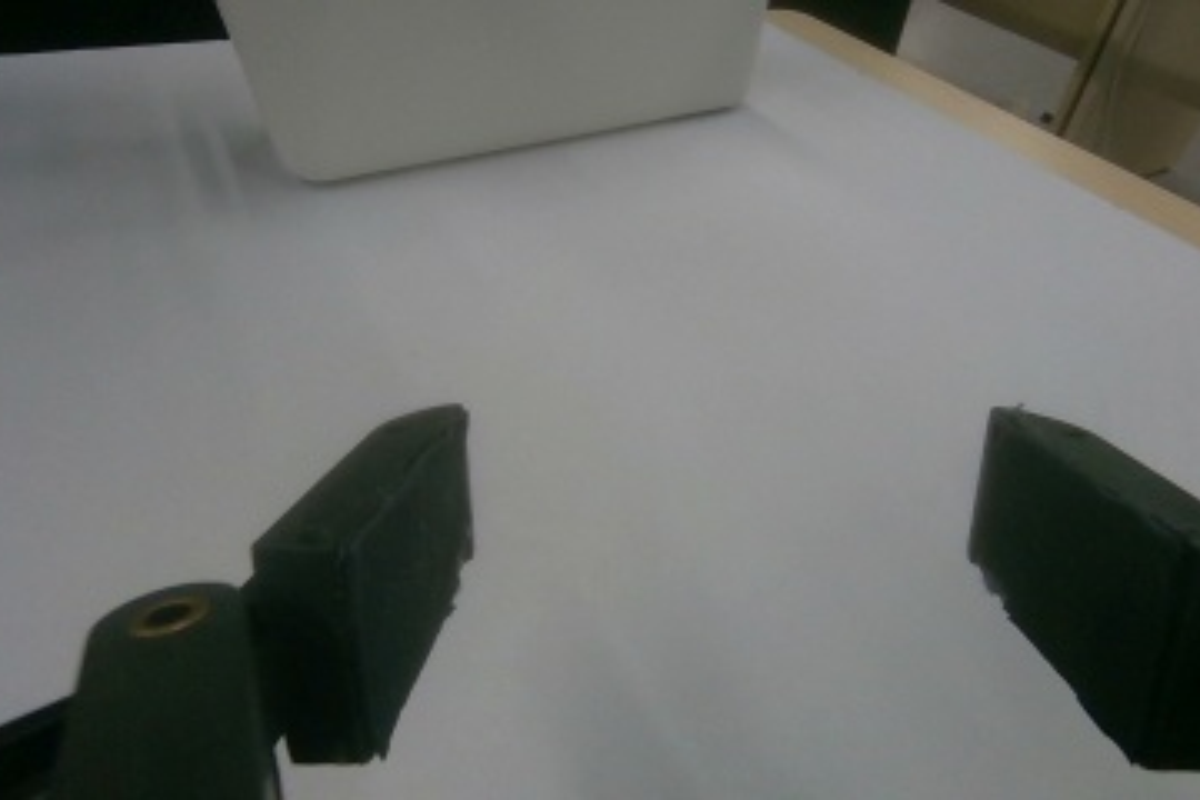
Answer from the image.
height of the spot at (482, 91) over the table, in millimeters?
36 millimeters
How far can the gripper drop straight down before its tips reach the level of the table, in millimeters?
93 millimeters
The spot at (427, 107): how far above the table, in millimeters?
32 millimeters
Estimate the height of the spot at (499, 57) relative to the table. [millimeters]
50 millimeters
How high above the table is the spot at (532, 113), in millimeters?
21 millimeters
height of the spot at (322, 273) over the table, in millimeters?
0 millimeters
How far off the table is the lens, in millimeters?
177 millimeters
